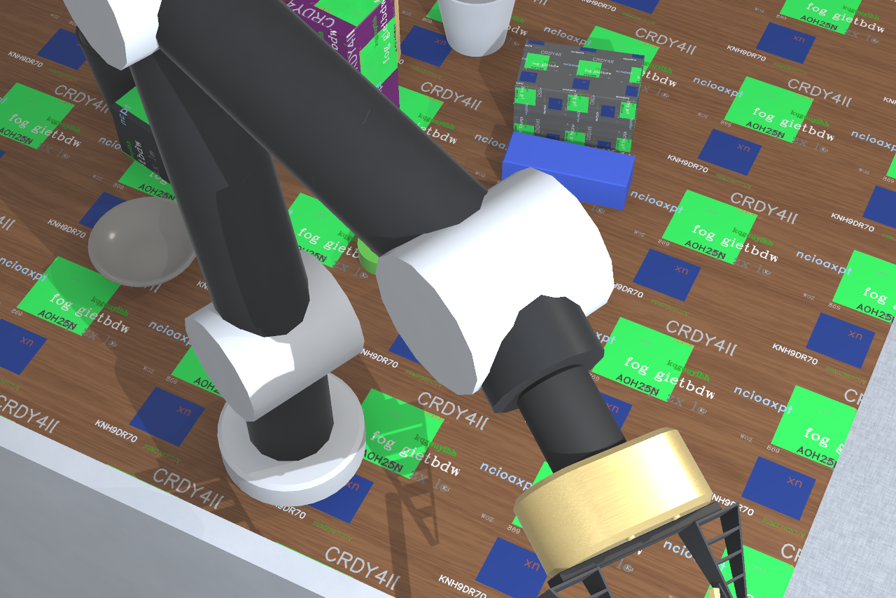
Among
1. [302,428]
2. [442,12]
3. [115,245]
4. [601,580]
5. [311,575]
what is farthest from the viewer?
[442,12]

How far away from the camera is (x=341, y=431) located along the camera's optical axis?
132.4 centimetres

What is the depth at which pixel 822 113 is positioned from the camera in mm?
1581

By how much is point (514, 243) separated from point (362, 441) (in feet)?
1.609

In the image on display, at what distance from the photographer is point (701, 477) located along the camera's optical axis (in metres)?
0.880

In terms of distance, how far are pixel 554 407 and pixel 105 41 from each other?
0.370 metres

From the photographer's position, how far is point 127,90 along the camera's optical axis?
5.050 ft

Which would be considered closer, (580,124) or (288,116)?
(288,116)

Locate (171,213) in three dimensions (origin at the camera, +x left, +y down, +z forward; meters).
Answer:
(0.268, -0.083, 1.491)

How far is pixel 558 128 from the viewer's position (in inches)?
60.78

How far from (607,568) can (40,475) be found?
0.479 m

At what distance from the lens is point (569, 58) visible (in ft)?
5.008

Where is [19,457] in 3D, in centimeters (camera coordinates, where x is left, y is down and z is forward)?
(29.8, 11.0, 106.8)

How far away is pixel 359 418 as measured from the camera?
4.369 ft

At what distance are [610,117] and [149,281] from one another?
18.72 inches

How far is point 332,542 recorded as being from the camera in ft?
4.269
